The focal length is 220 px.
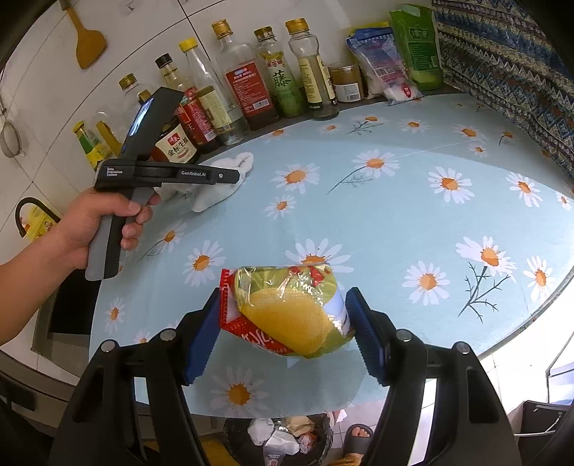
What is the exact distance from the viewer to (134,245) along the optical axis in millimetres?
204

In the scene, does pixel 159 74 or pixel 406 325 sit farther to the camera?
pixel 159 74

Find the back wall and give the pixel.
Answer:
(206, 41)

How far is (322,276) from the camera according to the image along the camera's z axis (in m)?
0.104

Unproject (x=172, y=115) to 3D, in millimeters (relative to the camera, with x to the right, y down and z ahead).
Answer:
(-111, -121, 173)

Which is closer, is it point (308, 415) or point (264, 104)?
point (308, 415)

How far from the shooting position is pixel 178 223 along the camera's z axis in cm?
31.2

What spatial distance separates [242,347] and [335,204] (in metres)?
0.169

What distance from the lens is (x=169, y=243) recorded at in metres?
0.291

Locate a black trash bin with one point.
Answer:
(280, 441)

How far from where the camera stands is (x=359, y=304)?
9.8 cm

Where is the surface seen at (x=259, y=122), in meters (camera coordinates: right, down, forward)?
(-0.052, -0.239, 0.408)

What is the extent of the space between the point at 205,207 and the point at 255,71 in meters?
0.275

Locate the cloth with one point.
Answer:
[222, 186]

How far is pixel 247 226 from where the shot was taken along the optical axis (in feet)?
0.836

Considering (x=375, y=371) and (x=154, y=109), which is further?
(x=154, y=109)

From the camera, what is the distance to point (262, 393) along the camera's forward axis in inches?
5.58

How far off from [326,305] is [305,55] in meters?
0.372

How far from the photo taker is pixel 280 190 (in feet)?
0.897

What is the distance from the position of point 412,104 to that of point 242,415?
529 millimetres
